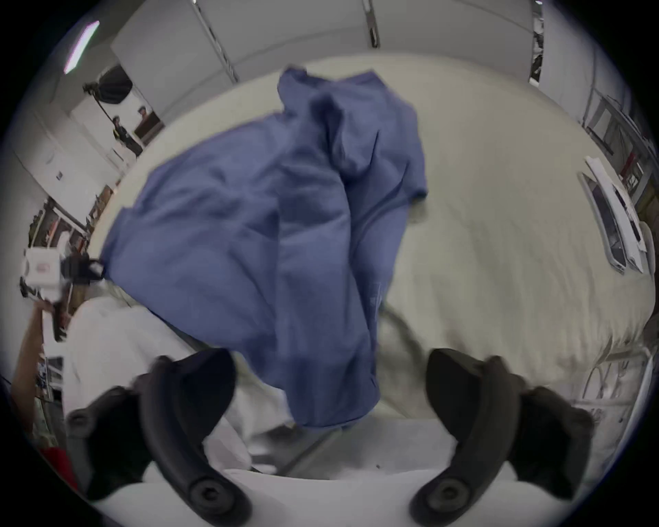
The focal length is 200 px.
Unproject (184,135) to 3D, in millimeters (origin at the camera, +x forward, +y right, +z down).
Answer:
(378, -418, -370)

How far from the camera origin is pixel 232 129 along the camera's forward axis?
0.264m

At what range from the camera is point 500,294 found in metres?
0.135

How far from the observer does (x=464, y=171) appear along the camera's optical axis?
162 mm

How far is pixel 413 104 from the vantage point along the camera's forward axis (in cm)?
20.2

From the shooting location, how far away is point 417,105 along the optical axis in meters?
0.197

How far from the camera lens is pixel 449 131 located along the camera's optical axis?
176 millimetres

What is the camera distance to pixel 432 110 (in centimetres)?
18.8

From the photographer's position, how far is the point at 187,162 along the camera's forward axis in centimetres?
24.7

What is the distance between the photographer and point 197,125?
0.378 m
